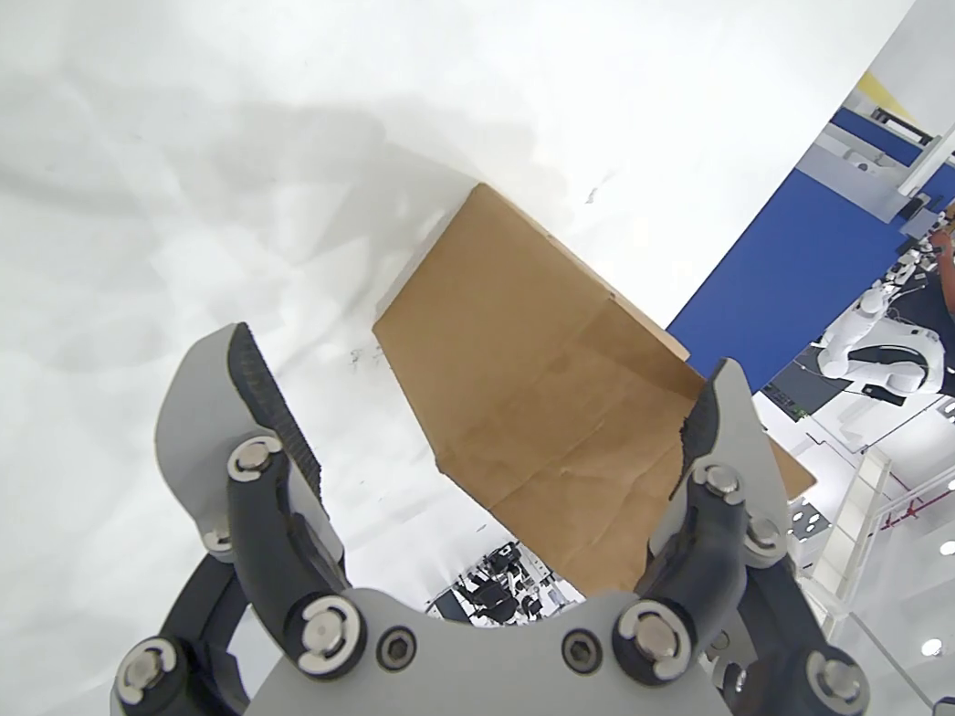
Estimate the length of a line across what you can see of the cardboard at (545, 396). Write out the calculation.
True span ≈ 8.3 cm
Edges: (466, 491), (626, 301)
Apparent span = √((626 − 466)² + (491 − 301)²) = 248 px
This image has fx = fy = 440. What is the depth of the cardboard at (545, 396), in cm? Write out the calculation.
Depth = focal length × true span / apparent span = 440 × 8.3 / 248 = 14.7 cm
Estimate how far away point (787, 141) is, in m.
0.338
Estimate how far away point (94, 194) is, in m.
0.098
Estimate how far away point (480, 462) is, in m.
0.150
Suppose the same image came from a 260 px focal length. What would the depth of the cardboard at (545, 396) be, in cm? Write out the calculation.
Depth = focal length × true span / apparent span = 260 × 8.3 / 248 = 8.7 cm
